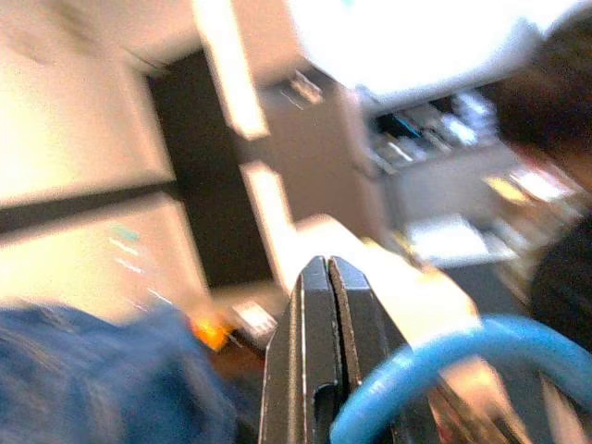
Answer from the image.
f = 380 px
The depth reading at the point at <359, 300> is 8.0 cm.
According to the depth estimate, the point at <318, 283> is 8.6 cm from the camera.
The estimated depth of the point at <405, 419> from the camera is 6.1 cm.
